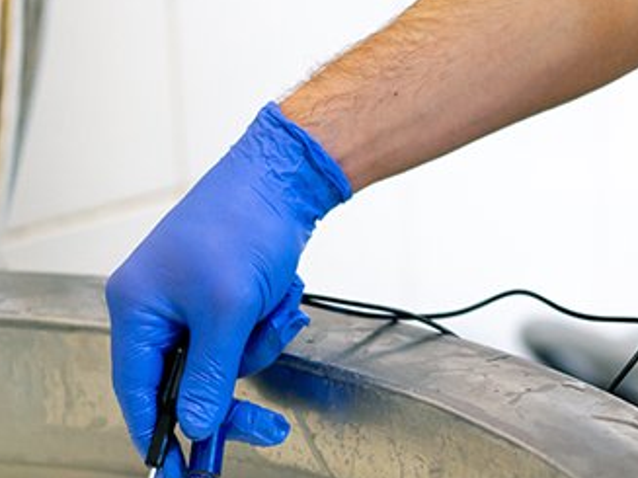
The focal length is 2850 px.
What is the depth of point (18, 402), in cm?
135.1
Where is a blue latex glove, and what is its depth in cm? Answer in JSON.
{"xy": [223, 287], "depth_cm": 125.5}
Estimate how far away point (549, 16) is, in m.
1.344
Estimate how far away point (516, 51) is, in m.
1.345
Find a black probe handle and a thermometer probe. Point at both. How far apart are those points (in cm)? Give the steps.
Black probe handle: at (166, 406), depth ≈ 126.9 cm
Thermometer probe: at (153, 463), depth ≈ 127.9 cm
Gap in the image plane ≈ 2.6 cm
Depth gap = 127.9 − 126.9 = 1.0 cm
Distance = √(gap in the image plane² + depth gap²) = √(2.6² + 1.0²) = 2.8 cm
